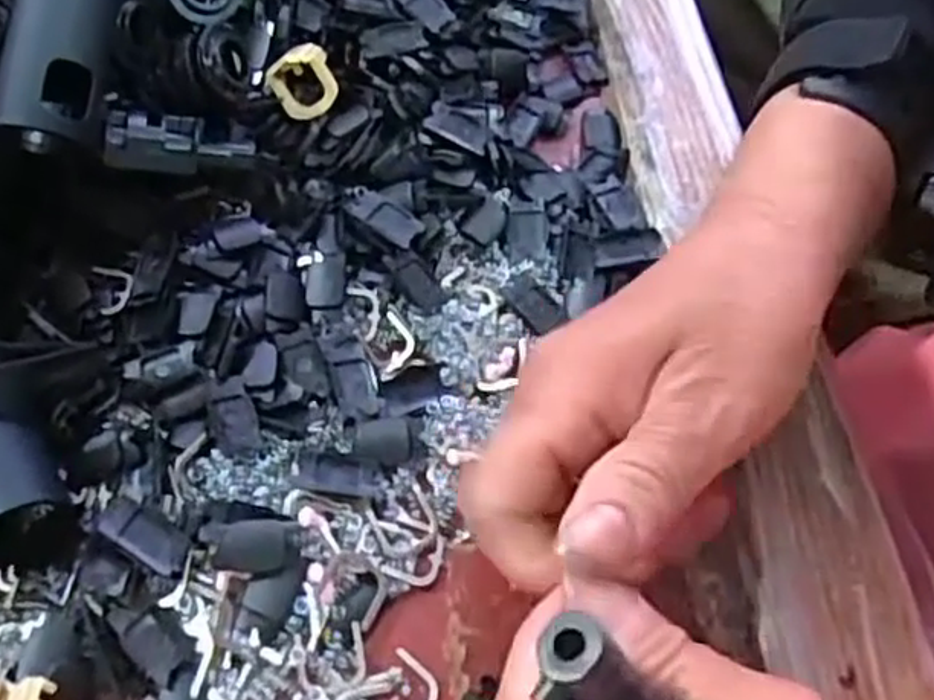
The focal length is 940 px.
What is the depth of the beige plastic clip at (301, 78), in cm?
34.4
